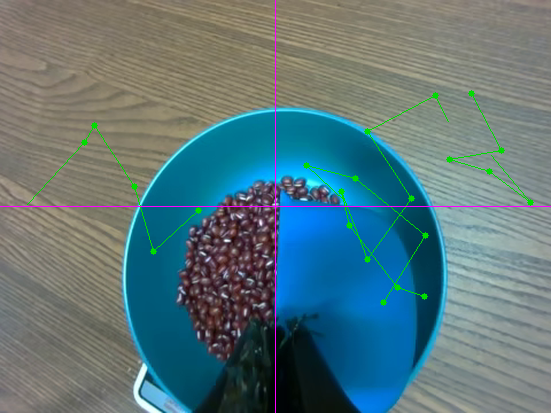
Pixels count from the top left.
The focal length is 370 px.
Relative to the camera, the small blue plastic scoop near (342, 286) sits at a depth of 4.1 inches.
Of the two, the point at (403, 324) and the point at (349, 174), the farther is the point at (349, 174).
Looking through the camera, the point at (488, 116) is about 10.7 inches away.
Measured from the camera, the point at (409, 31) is 11.8 inches away.
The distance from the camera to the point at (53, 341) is 12.6 inches.
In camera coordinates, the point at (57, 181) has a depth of 13.8 inches.
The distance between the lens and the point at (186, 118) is 13.0 inches.
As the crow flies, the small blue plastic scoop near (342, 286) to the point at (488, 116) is 9.3 inches.
